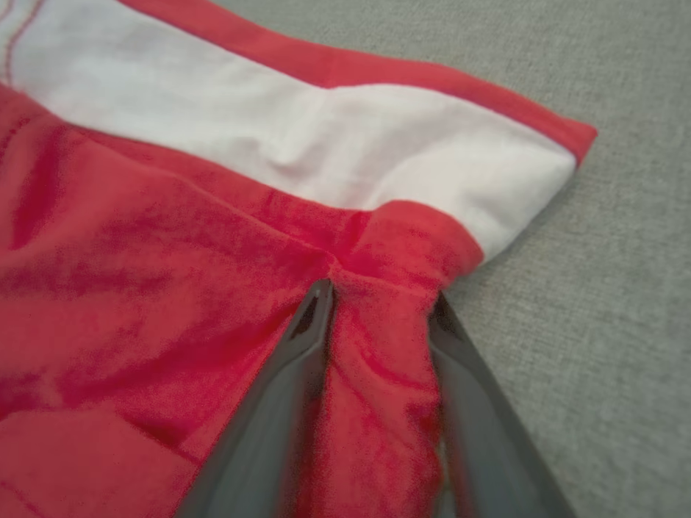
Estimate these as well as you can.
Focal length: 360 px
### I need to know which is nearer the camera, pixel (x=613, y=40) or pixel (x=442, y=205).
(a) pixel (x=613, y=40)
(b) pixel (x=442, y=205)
b

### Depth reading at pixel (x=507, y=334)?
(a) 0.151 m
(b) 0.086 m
b

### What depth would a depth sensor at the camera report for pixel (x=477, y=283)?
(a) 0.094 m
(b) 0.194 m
a

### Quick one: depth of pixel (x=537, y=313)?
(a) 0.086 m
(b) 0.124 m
a

